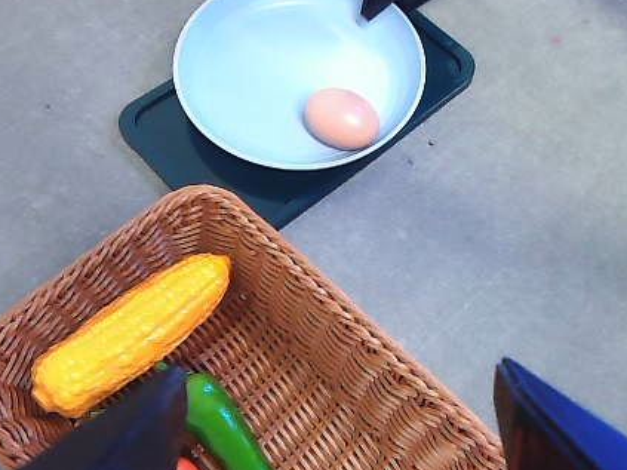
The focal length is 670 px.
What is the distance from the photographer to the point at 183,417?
0.402ft

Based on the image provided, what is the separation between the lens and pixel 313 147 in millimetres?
537

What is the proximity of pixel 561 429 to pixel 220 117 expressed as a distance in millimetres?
479

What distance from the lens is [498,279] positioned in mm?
485

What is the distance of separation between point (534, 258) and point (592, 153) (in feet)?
0.370

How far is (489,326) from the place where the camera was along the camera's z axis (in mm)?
468

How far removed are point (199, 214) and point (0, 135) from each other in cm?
21.2

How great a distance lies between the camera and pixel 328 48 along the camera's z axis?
58.7cm

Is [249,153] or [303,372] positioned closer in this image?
[303,372]

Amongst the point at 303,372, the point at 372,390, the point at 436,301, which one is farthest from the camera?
the point at 436,301

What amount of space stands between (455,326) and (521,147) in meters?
0.168

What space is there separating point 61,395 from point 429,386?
210mm

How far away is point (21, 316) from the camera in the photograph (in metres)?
0.414

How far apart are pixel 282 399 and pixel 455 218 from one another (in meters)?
0.189

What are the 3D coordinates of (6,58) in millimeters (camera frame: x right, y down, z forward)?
(-263, -152, 595)

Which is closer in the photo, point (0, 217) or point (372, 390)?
point (372, 390)

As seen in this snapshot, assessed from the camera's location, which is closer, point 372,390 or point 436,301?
point 372,390

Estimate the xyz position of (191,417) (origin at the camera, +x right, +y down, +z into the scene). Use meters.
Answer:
(-0.071, 0.106, 0.402)

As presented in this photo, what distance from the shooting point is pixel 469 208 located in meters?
0.513

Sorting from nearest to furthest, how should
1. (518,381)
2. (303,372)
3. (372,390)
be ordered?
(518,381) < (372,390) < (303,372)

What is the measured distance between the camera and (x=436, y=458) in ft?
1.305

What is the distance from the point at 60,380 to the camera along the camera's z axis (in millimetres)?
398

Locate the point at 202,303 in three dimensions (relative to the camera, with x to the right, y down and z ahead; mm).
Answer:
(-71, 43, 435)
